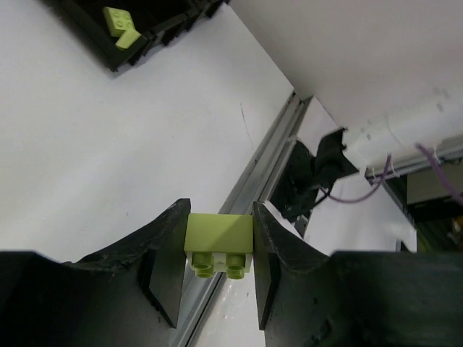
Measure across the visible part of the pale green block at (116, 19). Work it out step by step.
True size ≈ 3.8 cm
Edge pixels: (107, 23), (130, 15)
Apparent size = √((130 − 107)² + (23 − 15)²) = 24 px
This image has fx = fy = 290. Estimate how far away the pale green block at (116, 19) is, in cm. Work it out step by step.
Distance = focal length × true size ÷ apparent size = 290 × 3.8 ÷ 24 = 45.9 cm
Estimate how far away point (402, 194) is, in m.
3.289
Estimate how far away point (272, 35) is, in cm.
72.4
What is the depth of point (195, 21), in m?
0.526
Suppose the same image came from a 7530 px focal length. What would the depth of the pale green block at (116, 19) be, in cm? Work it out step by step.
Distance = focal length × true size ÷ apparent size = 7530 × 3.8 ÷ 24 = 1192.2 cm
